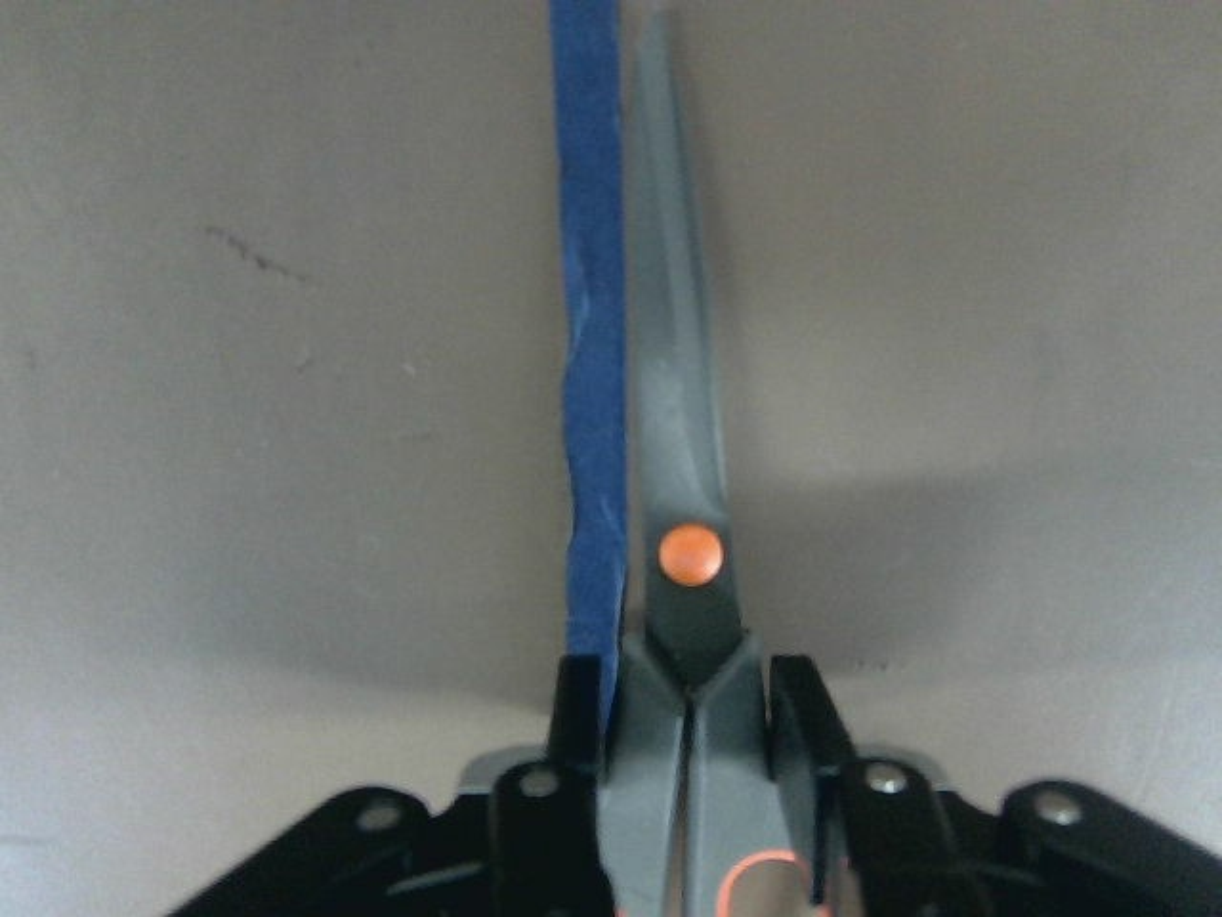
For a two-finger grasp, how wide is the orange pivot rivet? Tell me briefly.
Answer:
It measures about 1.0 cm.
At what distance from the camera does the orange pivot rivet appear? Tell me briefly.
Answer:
14.7 cm from the camera.
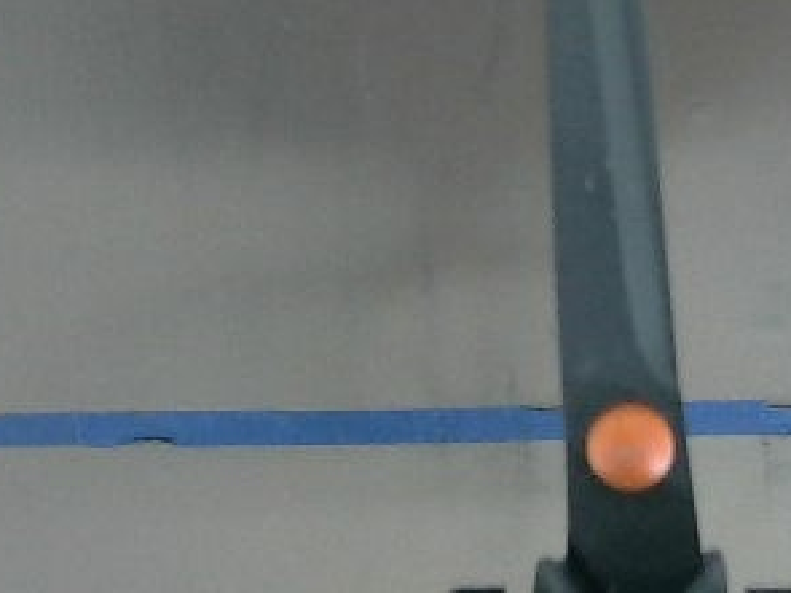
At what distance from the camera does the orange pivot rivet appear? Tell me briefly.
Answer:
14.8 cm from the camera.
